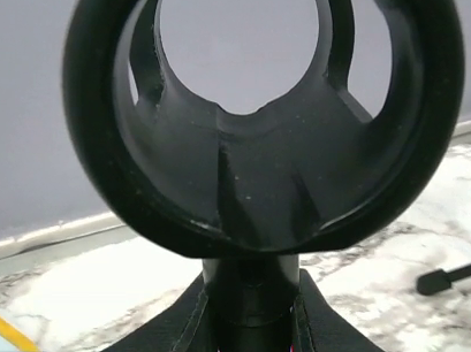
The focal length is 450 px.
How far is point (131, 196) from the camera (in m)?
0.069
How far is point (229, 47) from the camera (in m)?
0.320
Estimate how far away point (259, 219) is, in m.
0.084
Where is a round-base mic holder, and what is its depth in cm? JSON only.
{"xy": [308, 174], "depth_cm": 8.9}
